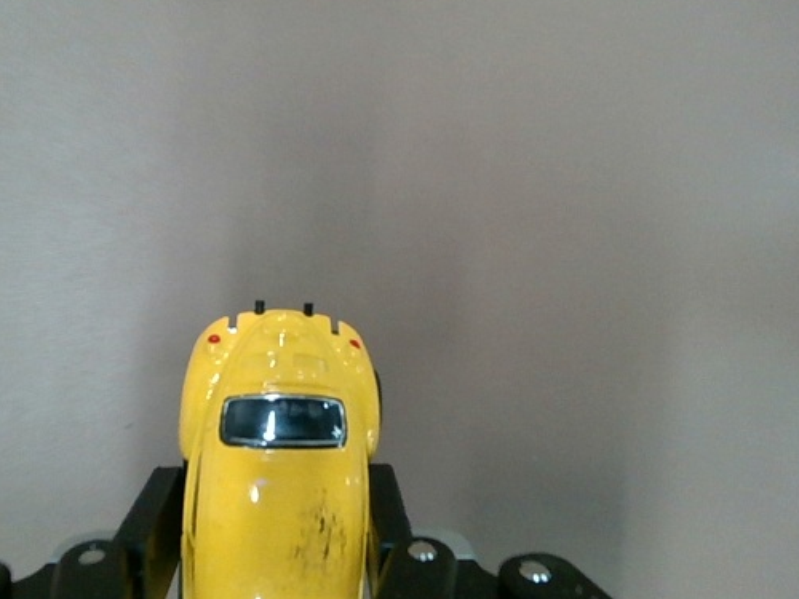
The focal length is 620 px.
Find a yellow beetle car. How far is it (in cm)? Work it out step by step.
Location: (282, 392)
Opposite edges: (188, 471), (368, 475)
Apparent size = √((368 − 188)² + (475 − 471)²) = 180 px
Real size ≈ 3.8 cm
Depth = focal length × real size ÷ apparent size = 620 × 3.8 ÷ 180 = 13.1 cm
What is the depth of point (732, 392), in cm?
31.1
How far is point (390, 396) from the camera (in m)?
0.275
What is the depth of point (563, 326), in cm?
29.3
